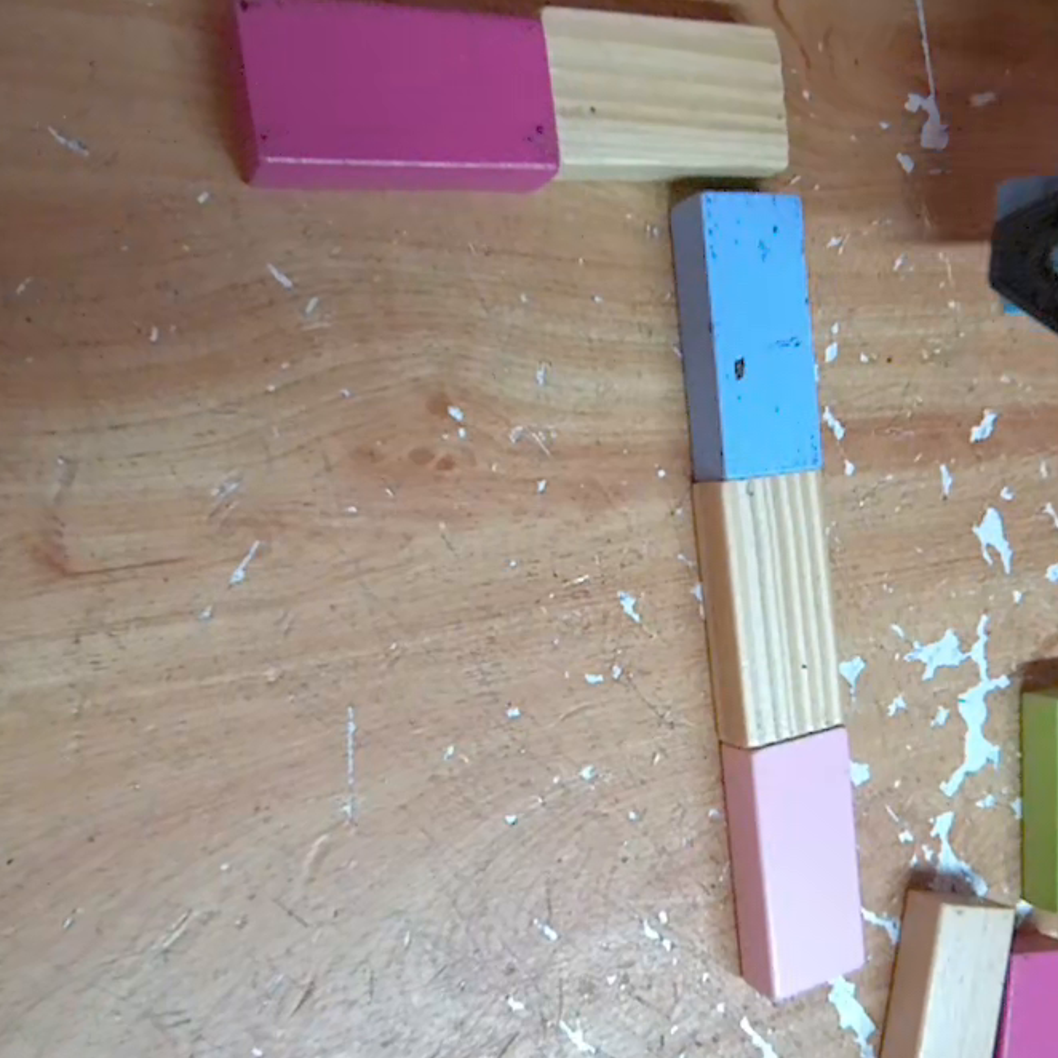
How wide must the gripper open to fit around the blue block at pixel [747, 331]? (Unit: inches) The blue block at pixel [747, 331]: about 1.2 in.
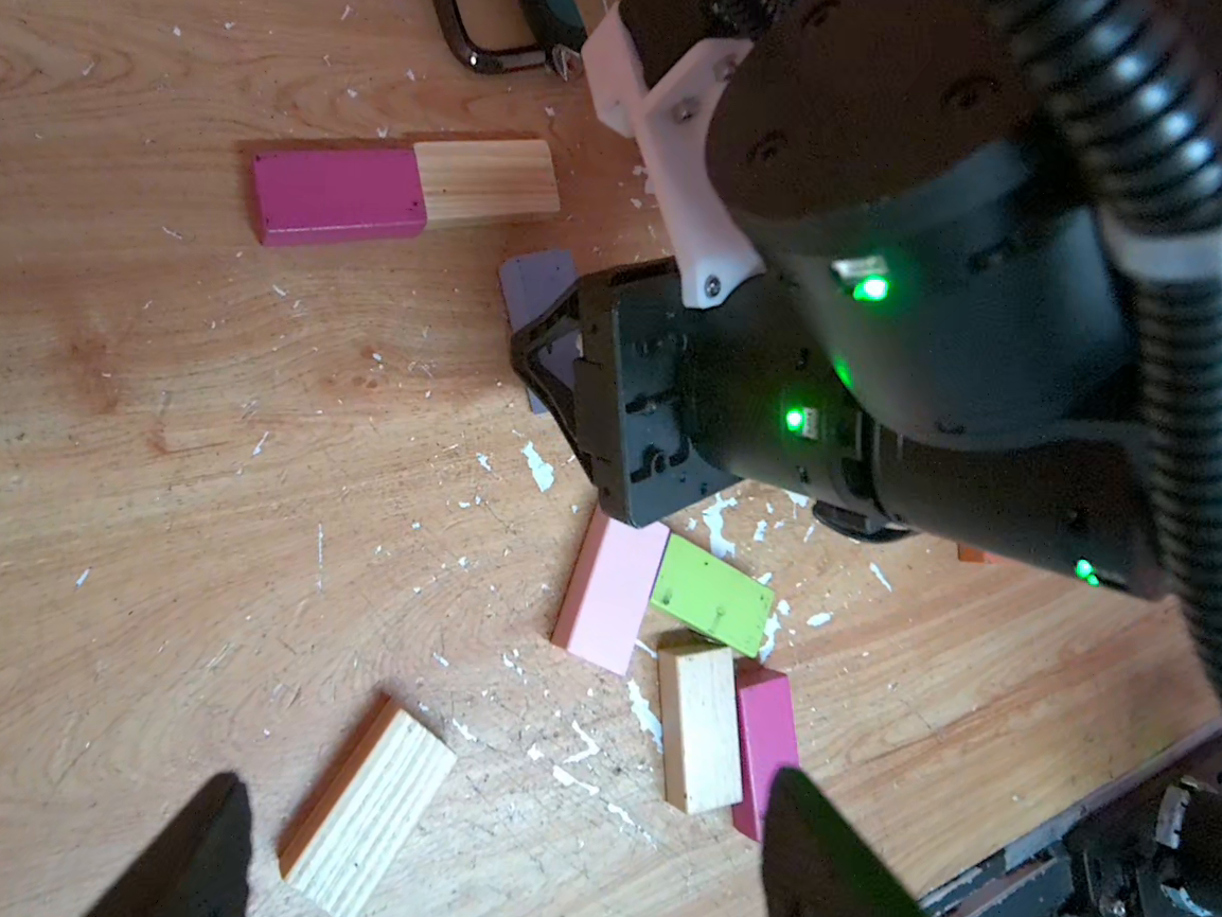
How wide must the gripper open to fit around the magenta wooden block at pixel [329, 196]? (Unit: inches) The magenta wooden block at pixel [329, 196]: about 1.3 in.
